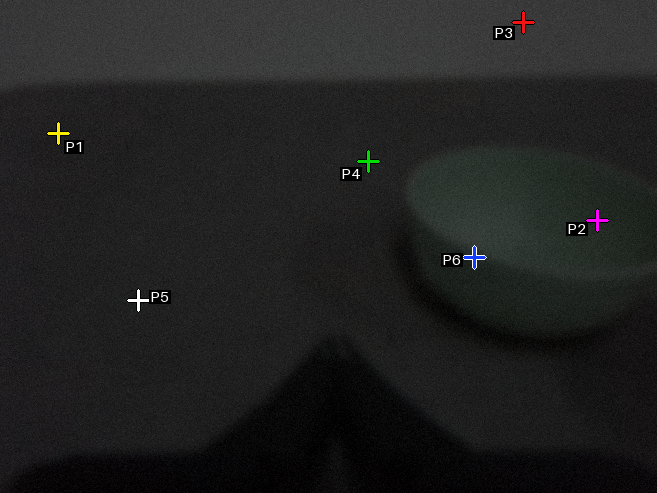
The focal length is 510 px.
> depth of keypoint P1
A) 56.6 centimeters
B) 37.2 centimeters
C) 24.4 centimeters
A)
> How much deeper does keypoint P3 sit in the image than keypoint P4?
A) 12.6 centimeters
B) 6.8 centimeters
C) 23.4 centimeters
C)
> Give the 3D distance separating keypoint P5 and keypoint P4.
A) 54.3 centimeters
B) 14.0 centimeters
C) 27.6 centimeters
C)
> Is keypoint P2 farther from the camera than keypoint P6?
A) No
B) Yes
B)
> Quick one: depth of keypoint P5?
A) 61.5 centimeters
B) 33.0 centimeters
B)
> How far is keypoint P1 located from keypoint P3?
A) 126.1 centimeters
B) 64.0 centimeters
B)
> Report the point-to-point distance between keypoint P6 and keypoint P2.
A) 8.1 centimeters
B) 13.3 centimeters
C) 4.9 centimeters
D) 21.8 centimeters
B)
